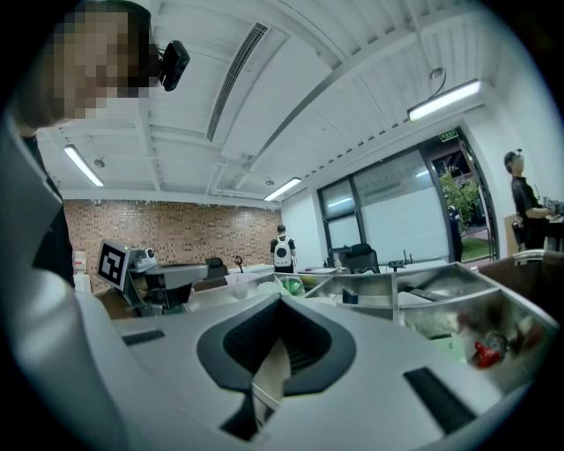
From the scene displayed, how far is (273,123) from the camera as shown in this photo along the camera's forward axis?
4.448ft

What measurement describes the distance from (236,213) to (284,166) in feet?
6.061

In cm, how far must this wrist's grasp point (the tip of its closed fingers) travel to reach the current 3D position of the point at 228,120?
186.0

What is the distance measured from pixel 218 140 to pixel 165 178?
6.425 ft

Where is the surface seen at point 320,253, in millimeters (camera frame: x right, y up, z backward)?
(945, -709, -3187)

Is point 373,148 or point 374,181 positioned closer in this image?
point 373,148

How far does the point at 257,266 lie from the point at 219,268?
141.6 centimetres

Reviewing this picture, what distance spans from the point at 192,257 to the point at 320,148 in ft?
12.177

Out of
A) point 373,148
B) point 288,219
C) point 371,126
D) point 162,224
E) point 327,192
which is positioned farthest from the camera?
point 288,219

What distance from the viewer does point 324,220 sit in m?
3.437

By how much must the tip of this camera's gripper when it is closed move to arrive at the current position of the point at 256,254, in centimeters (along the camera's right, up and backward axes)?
(-72.3, -80.5, -367.7)

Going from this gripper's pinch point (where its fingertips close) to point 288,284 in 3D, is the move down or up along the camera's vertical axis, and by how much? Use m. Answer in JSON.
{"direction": "down", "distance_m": 0.207}

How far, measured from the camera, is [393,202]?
7.301 ft

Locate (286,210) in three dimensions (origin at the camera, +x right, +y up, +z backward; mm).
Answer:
(151, 431, -4178)

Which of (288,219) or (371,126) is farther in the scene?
(288,219)

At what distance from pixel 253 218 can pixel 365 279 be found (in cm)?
372.1

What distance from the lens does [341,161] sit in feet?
8.819

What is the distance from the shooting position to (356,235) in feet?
9.322

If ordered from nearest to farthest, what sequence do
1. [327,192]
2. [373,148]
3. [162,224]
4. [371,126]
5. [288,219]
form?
[371,126], [373,148], [162,224], [327,192], [288,219]

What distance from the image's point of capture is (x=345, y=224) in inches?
119.97

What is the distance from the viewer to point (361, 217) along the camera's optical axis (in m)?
2.749

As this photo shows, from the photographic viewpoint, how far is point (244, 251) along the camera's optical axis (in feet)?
11.756

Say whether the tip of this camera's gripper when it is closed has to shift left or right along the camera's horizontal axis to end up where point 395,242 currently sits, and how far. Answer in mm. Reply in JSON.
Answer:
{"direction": "right", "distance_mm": 2274}

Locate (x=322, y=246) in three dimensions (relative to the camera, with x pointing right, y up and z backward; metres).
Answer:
(1.003, -0.542, -3.243)

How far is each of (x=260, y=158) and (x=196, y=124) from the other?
1.154 meters

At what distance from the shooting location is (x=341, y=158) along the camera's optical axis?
8.789 feet

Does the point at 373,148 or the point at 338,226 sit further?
the point at 338,226
